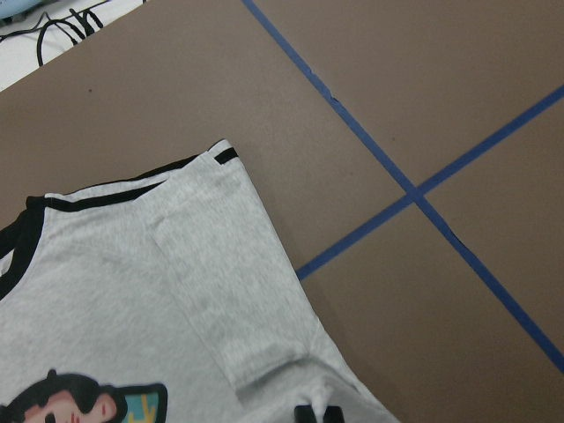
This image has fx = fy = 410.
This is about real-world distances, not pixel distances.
(1) How far would I have to move to get from the spot at pixel (234, 393) to the spot at pixel (541, 138) in a straight line? A rough figure will do. Spell it out.
Solution: three hundred fifty-eight millimetres
(2) How far apart, point to point, are the spot at pixel (245, 243) and the spot at pixel (115, 268)? A rough figure will do. Spell it out.
Solution: one hundred thirty millimetres
(3) So how far away from us is the spot at pixel (115, 268) in this picture? A rough figure will do. Spell it out.
Solution: three hundred ninety-five millimetres
(4) What's the distance between the spot at pixel (404, 408) and the spot at pixel (463, 284)? A rough figure will do. Spell it out.
Solution: one hundred twelve millimetres
(5) What's the distance to the spot at pixel (441, 115) from the camera position? A rough figure will do. Spell it out.
Solution: four hundred three millimetres
(6) Give me the range from the camera to the spot at pixel (463, 284). A rough figure will do. Spell it out.
Solution: three hundred forty-three millimetres
